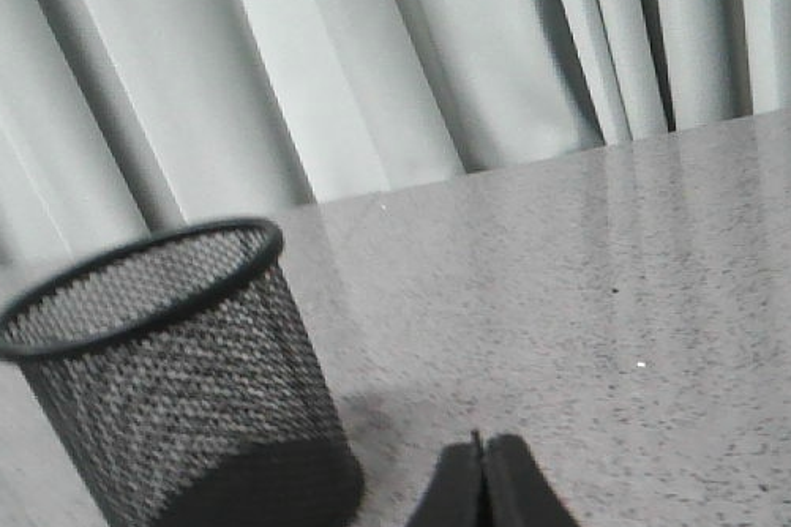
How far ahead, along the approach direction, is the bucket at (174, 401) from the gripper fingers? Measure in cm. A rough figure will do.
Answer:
~10 cm.
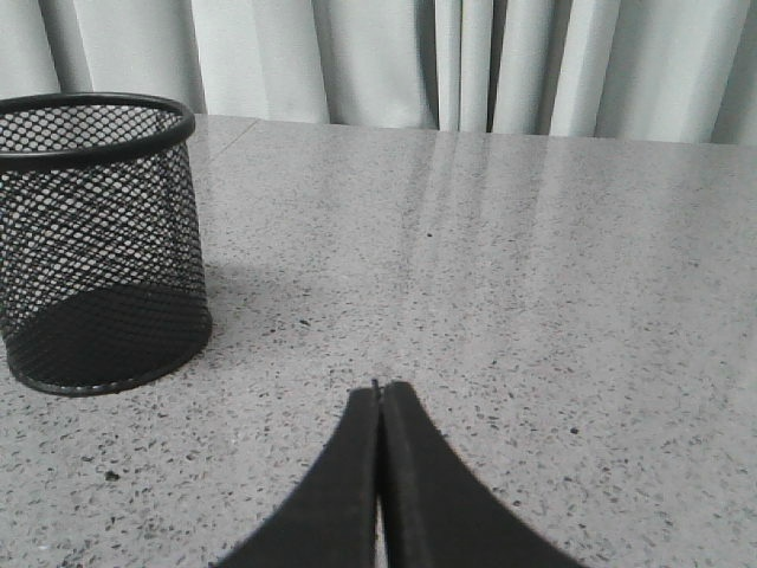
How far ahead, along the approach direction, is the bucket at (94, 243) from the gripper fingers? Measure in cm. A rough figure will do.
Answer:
~10 cm.
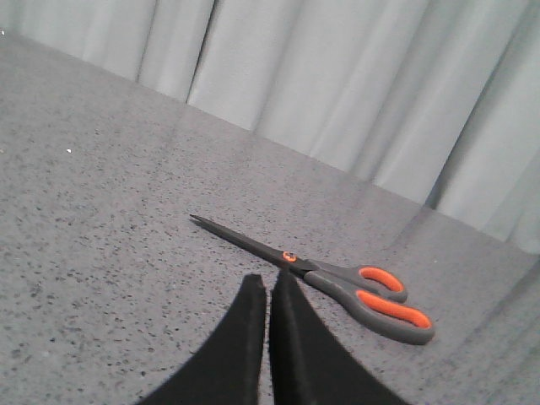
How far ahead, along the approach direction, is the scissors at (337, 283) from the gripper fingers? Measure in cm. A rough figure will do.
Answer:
~16 cm.
